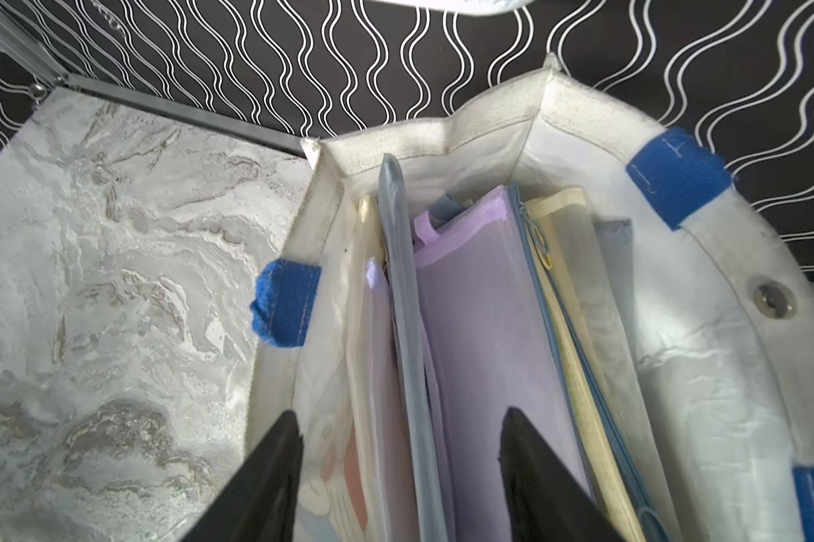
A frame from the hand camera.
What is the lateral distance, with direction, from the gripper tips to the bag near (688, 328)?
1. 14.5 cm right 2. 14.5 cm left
1.
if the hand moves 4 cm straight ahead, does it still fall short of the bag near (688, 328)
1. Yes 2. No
1.
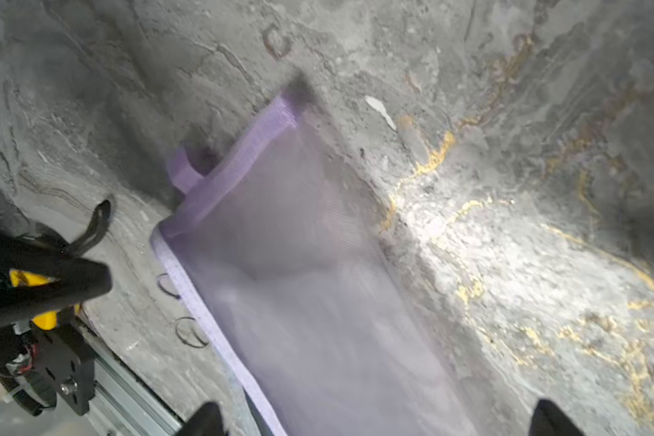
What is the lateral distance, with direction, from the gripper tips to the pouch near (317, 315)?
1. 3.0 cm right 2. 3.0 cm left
2.
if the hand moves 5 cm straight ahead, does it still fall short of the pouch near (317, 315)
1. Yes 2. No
1.
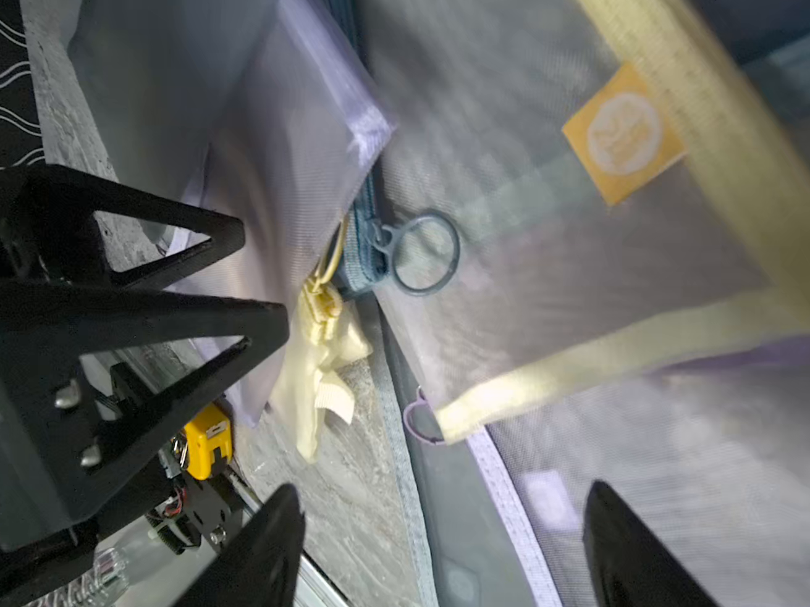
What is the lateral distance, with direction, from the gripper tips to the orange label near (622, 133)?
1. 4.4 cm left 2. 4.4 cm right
2.
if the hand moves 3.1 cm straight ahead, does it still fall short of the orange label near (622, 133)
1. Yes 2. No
1.
